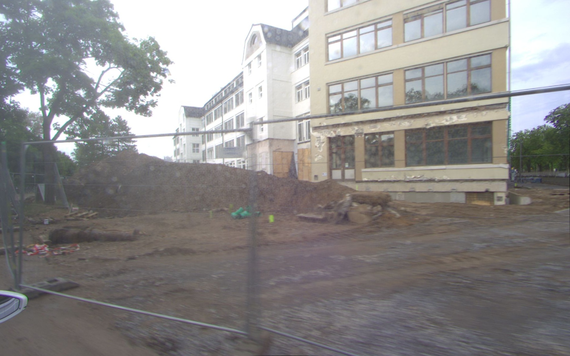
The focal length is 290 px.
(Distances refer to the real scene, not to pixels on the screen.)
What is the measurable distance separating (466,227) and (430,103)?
325 inches

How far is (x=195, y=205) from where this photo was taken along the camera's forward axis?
1316cm

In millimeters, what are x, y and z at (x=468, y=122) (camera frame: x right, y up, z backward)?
(11663, 3749, -18607)

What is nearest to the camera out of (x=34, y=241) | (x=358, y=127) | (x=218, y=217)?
(x=34, y=241)

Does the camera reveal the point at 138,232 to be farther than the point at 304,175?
No

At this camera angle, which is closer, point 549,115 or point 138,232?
point 138,232

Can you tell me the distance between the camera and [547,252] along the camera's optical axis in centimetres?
576

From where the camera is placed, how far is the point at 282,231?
811 centimetres

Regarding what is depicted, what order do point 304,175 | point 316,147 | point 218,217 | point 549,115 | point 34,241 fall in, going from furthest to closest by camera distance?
point 549,115 > point 304,175 > point 316,147 > point 218,217 > point 34,241

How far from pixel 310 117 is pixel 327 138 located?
2193 cm

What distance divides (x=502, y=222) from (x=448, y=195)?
10.6 metres

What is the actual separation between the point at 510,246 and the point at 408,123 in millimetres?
15597

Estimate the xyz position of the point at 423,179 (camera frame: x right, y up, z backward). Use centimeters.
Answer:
(954, 24, -2010)

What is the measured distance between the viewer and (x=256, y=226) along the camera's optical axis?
30.4 feet

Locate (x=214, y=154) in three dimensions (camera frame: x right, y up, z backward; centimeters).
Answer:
(-1611, 643, -6608)

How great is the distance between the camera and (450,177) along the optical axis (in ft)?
62.9

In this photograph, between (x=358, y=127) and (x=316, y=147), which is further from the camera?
(x=316, y=147)

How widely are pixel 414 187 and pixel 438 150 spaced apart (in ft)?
40.7

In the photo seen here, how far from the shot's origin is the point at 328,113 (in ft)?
7.17

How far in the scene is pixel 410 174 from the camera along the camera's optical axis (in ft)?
67.2

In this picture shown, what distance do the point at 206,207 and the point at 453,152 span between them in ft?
53.3

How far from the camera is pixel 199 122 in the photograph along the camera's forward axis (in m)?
75.1

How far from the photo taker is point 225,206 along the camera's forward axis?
13.4 m
